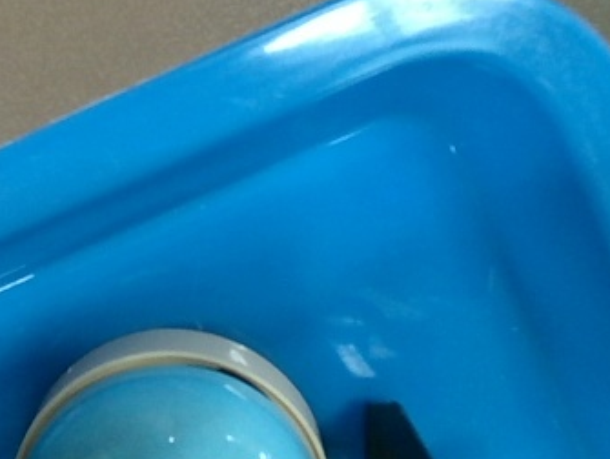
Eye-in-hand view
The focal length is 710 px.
What's the depth of the light-blue dome bell @ <212, 423> in this frame? -> 12.5 cm
closer to camera: the surface at <558, 84> or the surface at <168, 219>? -> The surface at <558, 84>
Estimate the distance that separates the blue tray @ <166, 113> and the light-blue dome bell @ <212, 423>. -> 5.4 cm
the depth at the surface at <0, 152>? -> 11.0 cm
